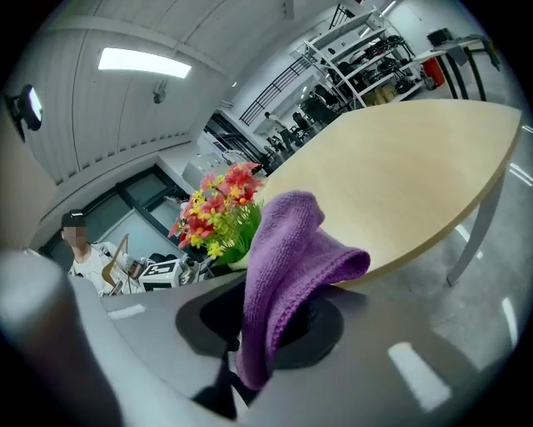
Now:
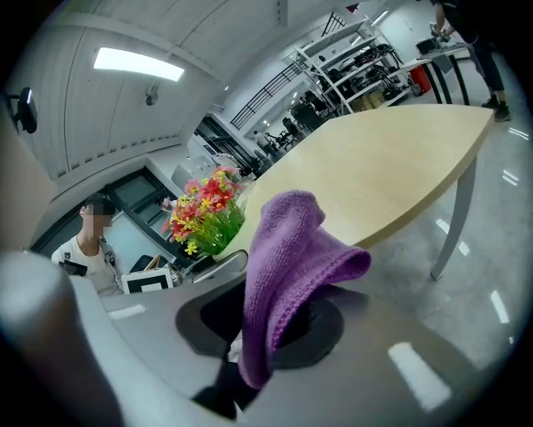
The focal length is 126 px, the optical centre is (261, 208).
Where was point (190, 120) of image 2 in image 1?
[199, 117]
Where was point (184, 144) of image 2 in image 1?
[194, 141]
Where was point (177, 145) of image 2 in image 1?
[187, 142]
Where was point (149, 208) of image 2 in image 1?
[161, 205]
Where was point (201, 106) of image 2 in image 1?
[209, 103]
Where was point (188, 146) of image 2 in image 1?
[198, 143]
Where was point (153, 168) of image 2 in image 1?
[164, 166]
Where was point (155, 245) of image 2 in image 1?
[167, 243]
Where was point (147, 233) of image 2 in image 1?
[159, 231]
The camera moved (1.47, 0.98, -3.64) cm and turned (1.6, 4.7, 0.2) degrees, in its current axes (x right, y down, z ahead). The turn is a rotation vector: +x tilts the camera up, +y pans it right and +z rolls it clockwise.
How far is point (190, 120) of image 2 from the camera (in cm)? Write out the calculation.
In image 1: (199, 117)
Lens distortion: too large to triangulate
Depth by eye ≈ 264.3 cm
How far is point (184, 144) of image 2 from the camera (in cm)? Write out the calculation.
In image 1: (194, 141)
Lens distortion: too large to triangulate
Depth by eye ≈ 303.8 cm
